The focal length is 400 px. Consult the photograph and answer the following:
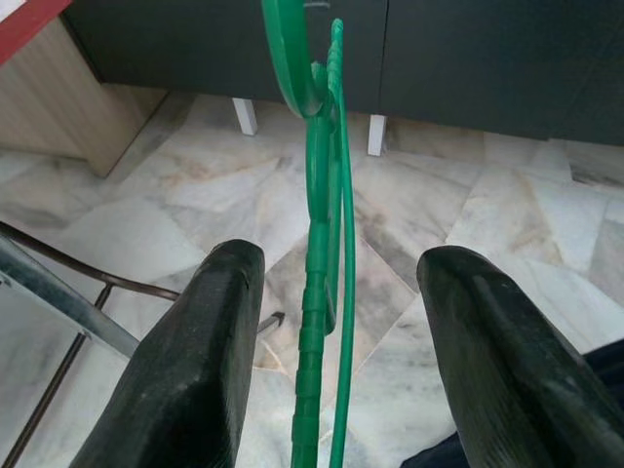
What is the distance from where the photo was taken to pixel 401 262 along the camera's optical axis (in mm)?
921

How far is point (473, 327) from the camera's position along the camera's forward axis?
0.229ft

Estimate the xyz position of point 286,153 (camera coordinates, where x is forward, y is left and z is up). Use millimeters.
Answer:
(1121, 89, 226)

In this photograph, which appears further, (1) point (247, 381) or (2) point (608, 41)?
(2) point (608, 41)

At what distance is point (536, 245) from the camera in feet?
3.051

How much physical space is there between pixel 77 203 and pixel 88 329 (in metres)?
0.870

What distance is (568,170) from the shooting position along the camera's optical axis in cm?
104.3

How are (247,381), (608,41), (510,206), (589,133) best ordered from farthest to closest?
(510,206) → (589,133) → (608,41) → (247,381)

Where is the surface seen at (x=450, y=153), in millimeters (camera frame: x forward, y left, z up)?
(1089, -370, 220)

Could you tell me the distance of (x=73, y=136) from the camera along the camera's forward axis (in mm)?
992

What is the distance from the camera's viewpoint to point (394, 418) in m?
0.745

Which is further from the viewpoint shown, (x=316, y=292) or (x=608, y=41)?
(x=608, y=41)

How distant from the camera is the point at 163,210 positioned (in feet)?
3.405

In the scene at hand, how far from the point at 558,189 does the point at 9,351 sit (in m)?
1.355

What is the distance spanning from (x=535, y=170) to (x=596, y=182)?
148 mm

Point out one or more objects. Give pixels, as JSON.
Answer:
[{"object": "green plastic hanger", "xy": [321, 293]}]

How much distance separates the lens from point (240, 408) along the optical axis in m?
0.069

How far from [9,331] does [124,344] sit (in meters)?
0.711
